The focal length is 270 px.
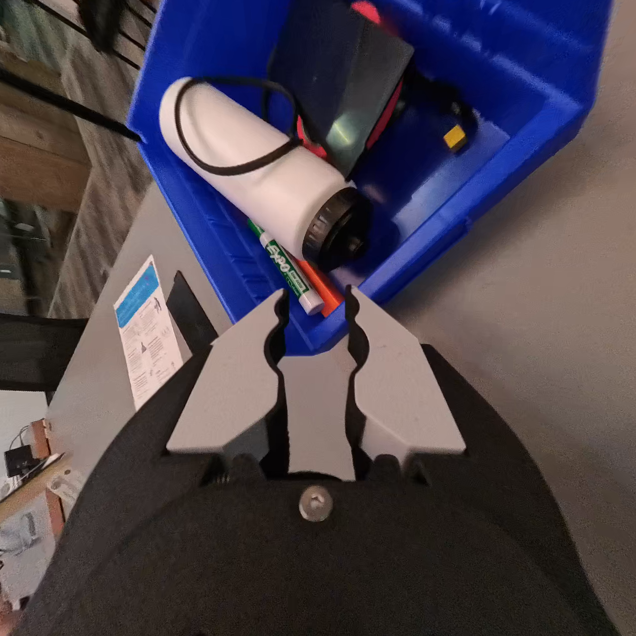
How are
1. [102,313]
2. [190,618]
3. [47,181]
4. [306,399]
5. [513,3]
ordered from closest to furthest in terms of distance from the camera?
[190,618] → [513,3] → [306,399] → [102,313] → [47,181]

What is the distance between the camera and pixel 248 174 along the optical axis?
198 mm

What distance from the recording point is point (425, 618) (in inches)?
1.47

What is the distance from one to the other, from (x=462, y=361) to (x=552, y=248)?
0.298 ft

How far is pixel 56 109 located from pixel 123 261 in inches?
133.83

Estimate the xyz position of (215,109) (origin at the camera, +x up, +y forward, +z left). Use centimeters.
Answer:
(16.7, 21.4, 8.2)

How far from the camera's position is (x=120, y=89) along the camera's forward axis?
2.04m

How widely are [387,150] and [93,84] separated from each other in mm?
3464

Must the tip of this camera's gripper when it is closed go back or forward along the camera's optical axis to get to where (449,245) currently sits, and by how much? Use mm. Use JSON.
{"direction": "forward", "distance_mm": 19}

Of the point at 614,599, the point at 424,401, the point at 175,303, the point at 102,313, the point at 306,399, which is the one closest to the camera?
the point at 424,401

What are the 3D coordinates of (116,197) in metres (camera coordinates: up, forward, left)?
(0.975, 2.168, 1.635)

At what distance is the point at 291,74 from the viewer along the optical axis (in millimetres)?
240

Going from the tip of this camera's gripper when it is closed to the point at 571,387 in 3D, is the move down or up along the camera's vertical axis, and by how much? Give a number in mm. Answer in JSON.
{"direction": "down", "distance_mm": 58}

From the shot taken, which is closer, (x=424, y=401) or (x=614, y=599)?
(x=424, y=401)

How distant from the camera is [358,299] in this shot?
0.12m

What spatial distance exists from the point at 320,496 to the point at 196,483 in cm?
2.6

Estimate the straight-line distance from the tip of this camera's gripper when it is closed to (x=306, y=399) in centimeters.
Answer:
17.0

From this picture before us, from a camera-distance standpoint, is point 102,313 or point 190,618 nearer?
point 190,618

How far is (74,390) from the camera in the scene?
81.4 centimetres

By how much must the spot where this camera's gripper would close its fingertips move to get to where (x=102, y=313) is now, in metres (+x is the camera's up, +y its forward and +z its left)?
(-0.005, 0.498, 0.525)

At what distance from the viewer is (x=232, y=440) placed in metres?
0.06

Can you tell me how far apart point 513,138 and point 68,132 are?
370.4 cm

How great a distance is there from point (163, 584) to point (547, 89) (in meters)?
0.22

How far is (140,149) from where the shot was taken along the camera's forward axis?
0.25 m

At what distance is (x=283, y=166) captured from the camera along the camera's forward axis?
19.1 cm

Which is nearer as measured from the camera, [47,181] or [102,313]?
[102,313]

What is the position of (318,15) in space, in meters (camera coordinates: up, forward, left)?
(0.237, 0.209, -0.001)
